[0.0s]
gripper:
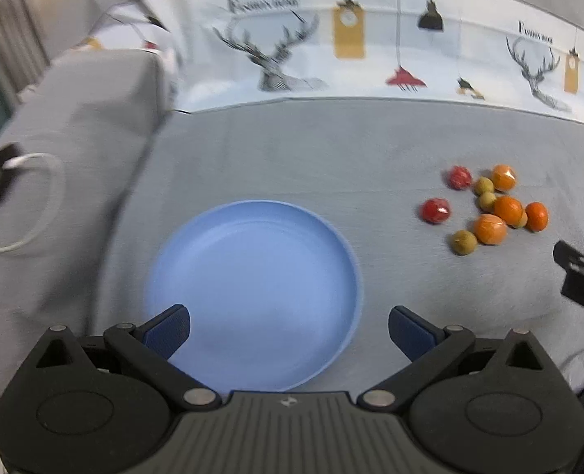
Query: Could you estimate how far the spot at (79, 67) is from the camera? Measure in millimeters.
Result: 291 millimetres.
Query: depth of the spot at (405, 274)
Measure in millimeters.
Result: 290 millimetres.
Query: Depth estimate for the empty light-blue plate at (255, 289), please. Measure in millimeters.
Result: 284 millimetres.
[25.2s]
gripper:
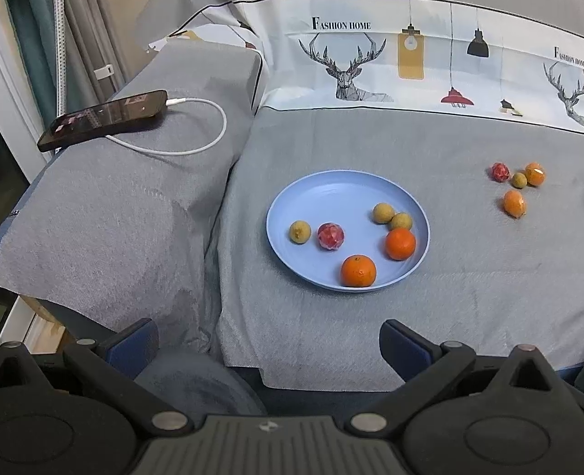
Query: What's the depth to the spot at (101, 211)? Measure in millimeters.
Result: 258 millimetres.
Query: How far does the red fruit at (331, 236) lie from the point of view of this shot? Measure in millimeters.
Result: 384 millimetres.
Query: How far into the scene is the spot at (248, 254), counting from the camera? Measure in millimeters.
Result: 395 millimetres.
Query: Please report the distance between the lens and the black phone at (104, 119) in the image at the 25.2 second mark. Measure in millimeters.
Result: 324 millimetres.
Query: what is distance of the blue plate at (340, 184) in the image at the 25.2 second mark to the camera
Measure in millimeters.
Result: 463 millimetres.
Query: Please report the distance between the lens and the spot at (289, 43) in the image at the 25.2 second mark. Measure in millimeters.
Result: 648 millimetres.
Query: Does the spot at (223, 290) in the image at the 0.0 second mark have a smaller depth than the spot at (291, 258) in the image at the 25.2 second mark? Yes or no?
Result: Yes.
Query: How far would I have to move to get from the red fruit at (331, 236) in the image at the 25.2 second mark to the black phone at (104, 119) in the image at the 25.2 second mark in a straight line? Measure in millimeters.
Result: 294 millimetres.
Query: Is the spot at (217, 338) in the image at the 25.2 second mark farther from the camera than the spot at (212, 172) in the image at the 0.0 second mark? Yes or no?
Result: No.
